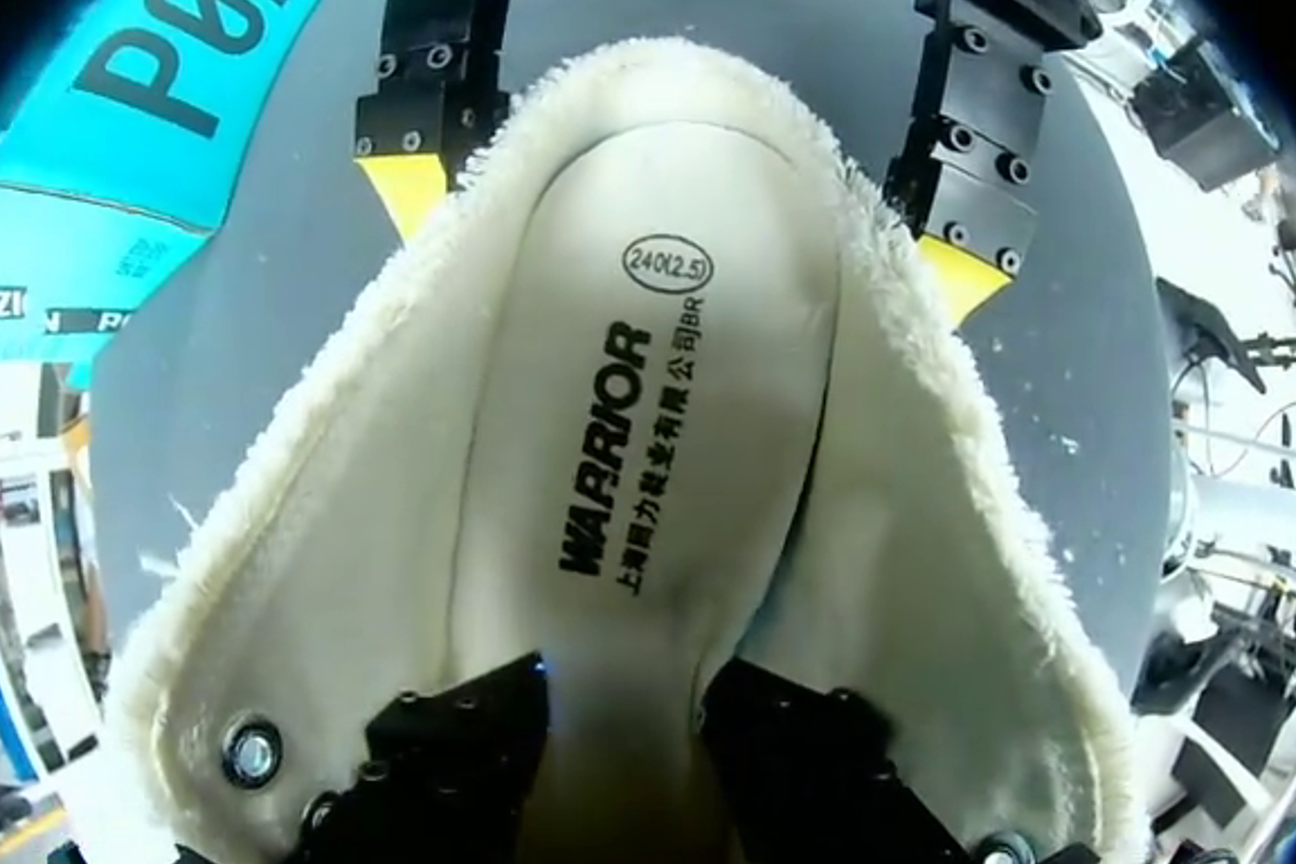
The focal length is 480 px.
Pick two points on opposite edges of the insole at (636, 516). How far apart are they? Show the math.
Physical size ≈ 6.7 cm
Edge pixels: (467, 480), (782, 548)
Size in the image = √((782 - 467)² + (548 - 480)²) = 322 px
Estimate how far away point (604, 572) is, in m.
0.098
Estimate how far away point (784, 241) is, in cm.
8.0
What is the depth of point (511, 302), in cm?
9.0
